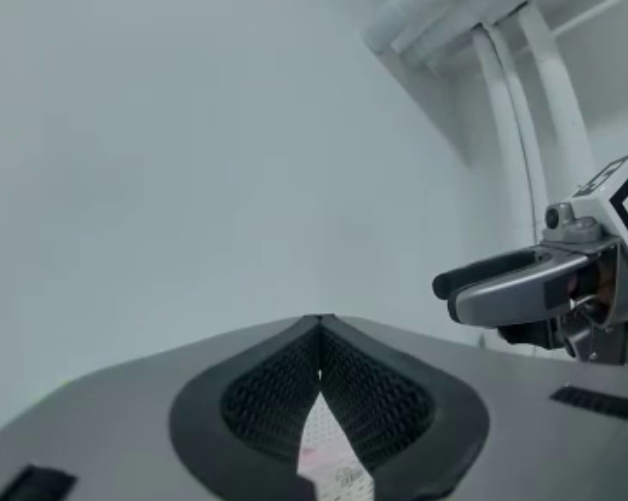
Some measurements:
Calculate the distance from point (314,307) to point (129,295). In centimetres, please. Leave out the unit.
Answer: 41.8
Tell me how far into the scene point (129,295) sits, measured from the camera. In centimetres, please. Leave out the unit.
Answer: 48.5
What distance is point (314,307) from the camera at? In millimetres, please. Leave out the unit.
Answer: 666
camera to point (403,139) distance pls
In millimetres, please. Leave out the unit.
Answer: 806
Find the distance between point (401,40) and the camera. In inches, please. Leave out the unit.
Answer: 30.5
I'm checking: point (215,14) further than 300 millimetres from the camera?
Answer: yes
